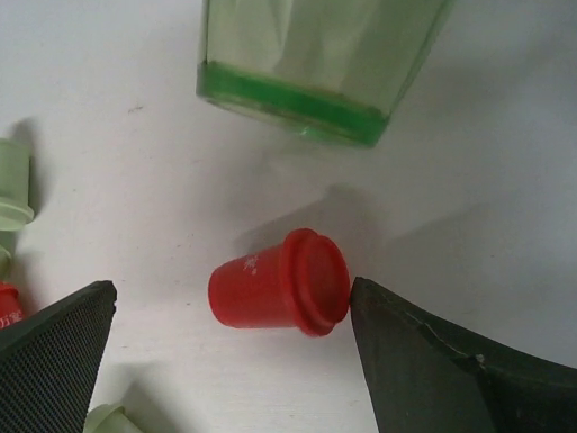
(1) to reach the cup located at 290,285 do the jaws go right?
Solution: yes
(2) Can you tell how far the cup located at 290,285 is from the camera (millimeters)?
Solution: 129
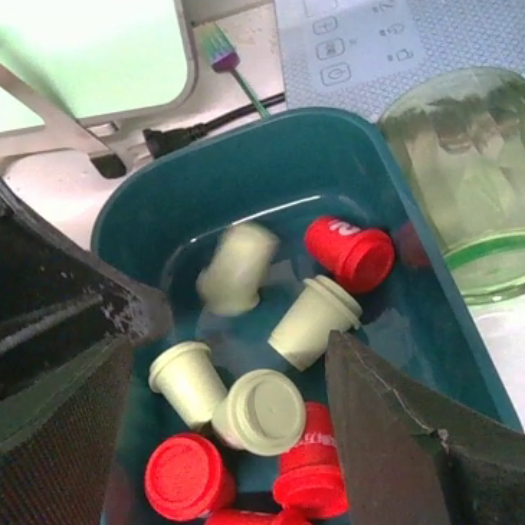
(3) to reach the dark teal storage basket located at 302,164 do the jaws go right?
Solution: yes
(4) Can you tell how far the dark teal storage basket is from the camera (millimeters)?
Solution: 331
